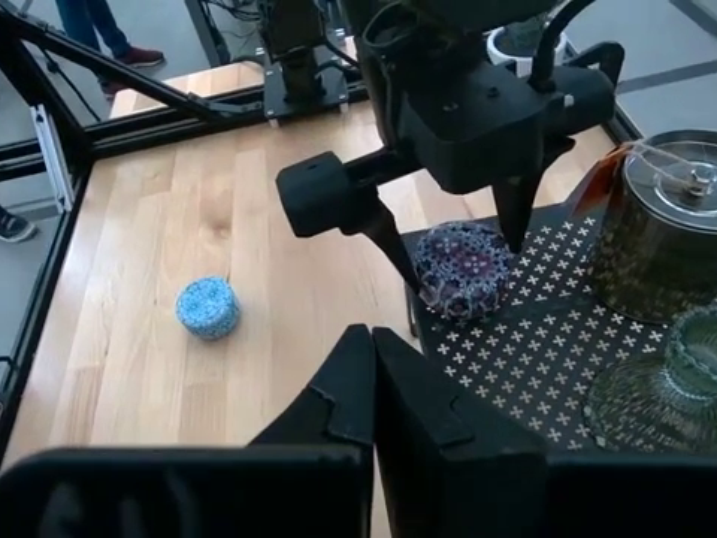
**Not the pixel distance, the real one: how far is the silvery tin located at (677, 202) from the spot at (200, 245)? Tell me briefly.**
49.0 cm or so.

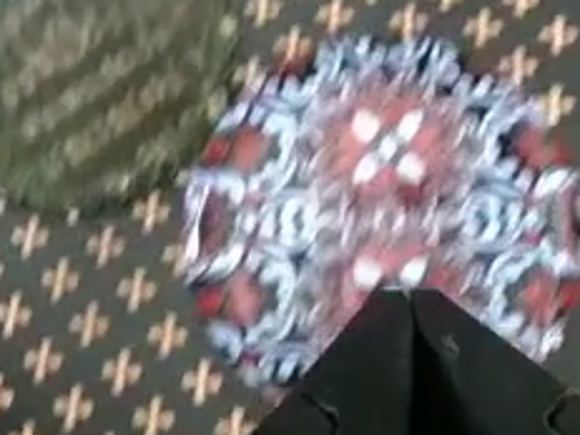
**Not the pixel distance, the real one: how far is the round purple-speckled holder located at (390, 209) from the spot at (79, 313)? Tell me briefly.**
7.4 cm or so.

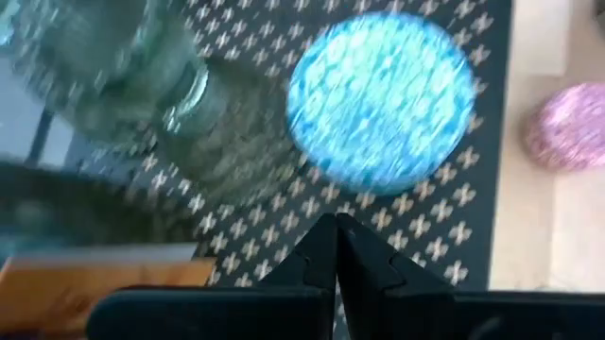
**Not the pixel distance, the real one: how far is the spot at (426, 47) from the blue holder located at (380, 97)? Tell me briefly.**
2.5 cm or so.

